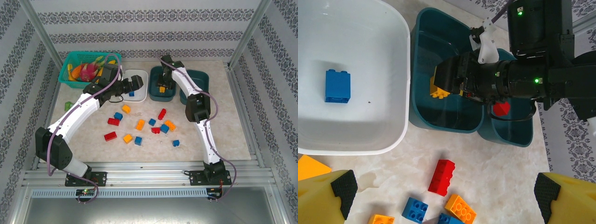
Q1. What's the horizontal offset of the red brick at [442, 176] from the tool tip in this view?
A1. left by 0.2 in

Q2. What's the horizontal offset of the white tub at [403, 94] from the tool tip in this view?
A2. left by 2.6 in

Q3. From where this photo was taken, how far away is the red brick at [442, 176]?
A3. about 13.2 in

